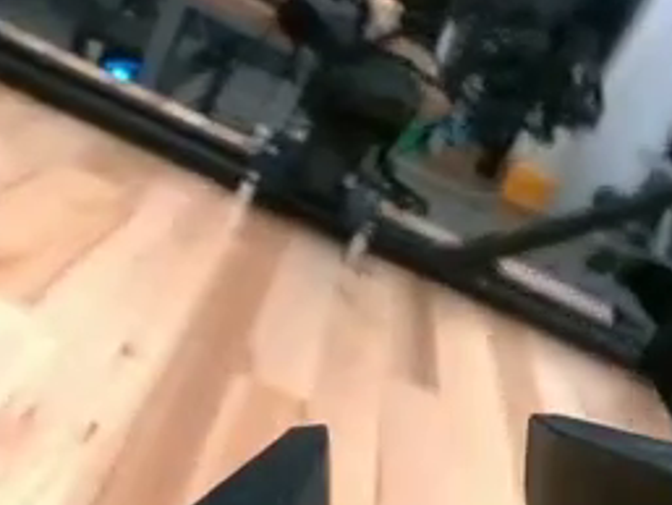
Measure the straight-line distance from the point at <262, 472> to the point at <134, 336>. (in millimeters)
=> 388 mm.
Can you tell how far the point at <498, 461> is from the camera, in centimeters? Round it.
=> 51 cm.
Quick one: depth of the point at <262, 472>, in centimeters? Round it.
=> 9 cm.
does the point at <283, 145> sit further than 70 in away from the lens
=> No.
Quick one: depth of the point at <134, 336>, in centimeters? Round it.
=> 46 cm.
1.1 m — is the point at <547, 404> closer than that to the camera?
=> Yes.
